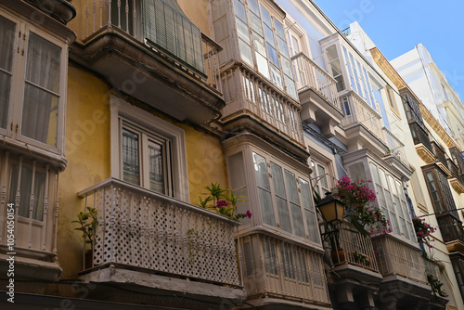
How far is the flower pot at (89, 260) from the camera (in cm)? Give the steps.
Endpoints: (88, 250), (88, 268)
True size ≈ 21.8 cm
Size in pixels = 268 − 250 = 18 px
Focal length ≈ 530 px
Distance = focal length × true size / size in pixels = 530 × 21.8 / 18 = 641.9 cm
